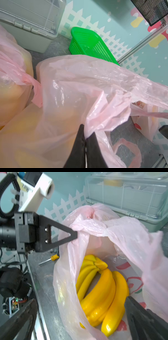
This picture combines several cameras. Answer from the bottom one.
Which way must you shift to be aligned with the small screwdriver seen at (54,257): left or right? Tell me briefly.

For the small screwdriver seen at (54,257), it's left.

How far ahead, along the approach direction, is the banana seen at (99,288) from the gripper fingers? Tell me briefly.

Estimated 13.8 centimetres.

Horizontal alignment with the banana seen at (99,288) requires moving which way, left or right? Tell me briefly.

For the banana seen at (99,288), it's right.

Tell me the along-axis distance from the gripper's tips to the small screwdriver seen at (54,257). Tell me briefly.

37.4 centimetres ahead.

